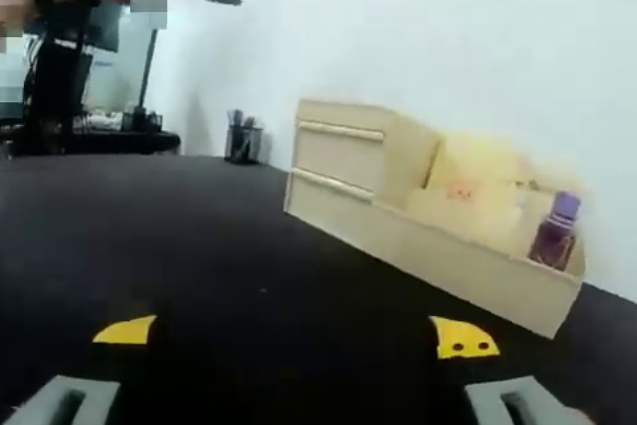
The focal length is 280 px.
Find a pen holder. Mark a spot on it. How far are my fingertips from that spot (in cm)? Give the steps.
Where the fingertips would meet: pixel (319, 308), depth ~ 12.8 cm
Pen holder: pixel (242, 140), depth ~ 72.1 cm
Forward = object depth - fingertip depth = 72.1 - 12.8 = 59.3 cm
Right of the fingertips ~ -15.3 cm
Down from the fingertips ~ -19.5 cm
Distance = sqrt(forward**2 + right**2 + down**2) = sqrt(59.3**2 + (-15.3)**2 + (-19.5)**2) = 64.3 cm
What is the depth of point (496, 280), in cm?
17.4
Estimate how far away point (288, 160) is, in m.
0.706
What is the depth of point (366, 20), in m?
0.492
